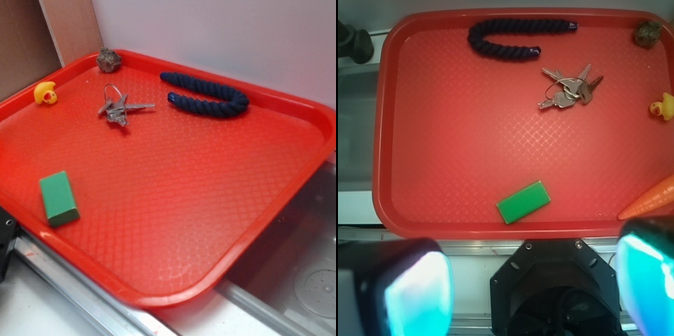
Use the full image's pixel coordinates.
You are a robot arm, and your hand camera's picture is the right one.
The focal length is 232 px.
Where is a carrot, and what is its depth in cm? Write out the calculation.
Pixel: (664, 192)
Edge pixels: (659, 182), (671, 202)
Apparent size = sqrt((671 - 659)**2 + (202 - 182)**2) = 23 px
Physical size ~ 2.8 cm
Distance = focal length * physical size / apparent size = 232 * 2.8 / 23 = 28.2 cm
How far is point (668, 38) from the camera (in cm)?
30.7
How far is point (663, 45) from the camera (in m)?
0.315
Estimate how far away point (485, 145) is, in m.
0.301
